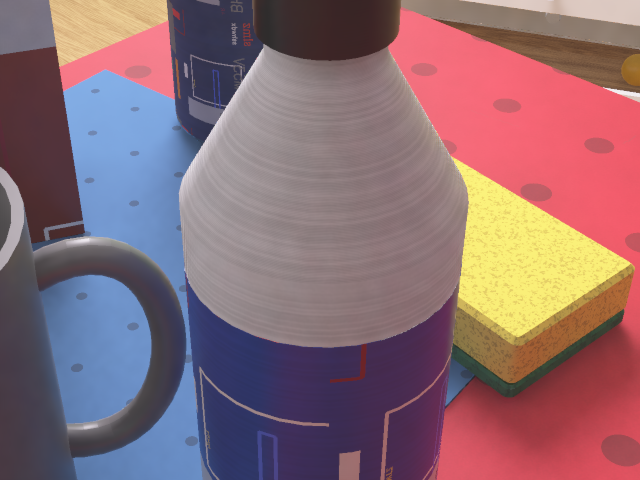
**How far away does the mug at (30, 358) sit from the point where this was shot (cm)? Leave out the unit.**
26.5

**What is the Euclidean distance between the mug at (30, 358) and the point at (219, 330) (cm)? Leave out the unit.**
5.4

**Does the point at (219, 330) sit beyond the 60cm mark from the camera? (Y/N)**
N

**What distance is the point at (198, 99) from the camera at (cm)? Leave out the unit.**
47.2

